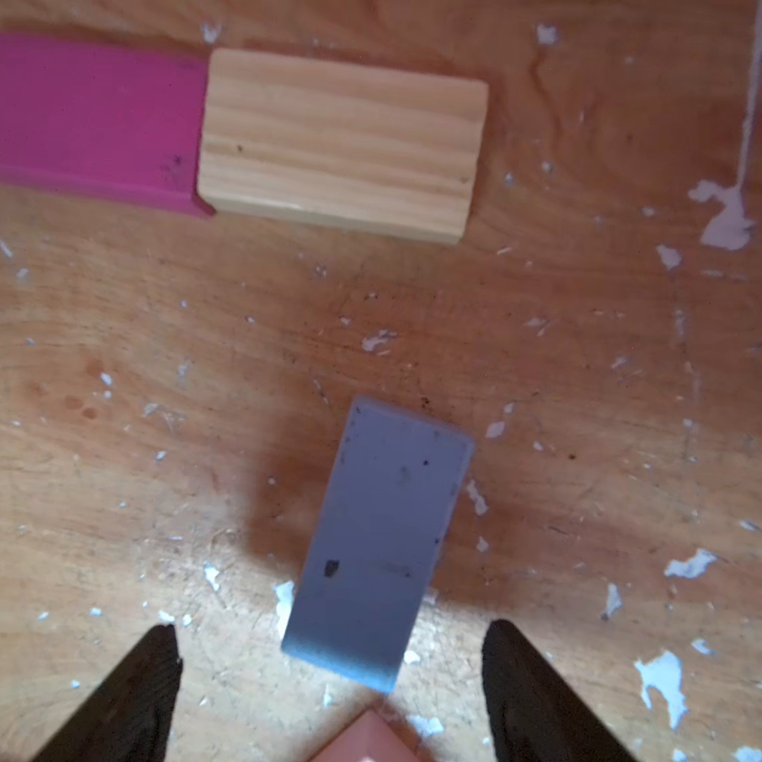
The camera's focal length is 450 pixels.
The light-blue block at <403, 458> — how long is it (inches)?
2.4 inches
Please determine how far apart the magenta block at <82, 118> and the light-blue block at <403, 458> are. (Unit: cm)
10.2 centimeters
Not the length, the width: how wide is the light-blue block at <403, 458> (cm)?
2.8 centimeters
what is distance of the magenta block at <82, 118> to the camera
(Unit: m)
0.102 meters
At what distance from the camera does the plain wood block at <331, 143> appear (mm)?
97 millimeters
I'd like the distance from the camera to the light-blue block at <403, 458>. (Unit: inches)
4.0 inches
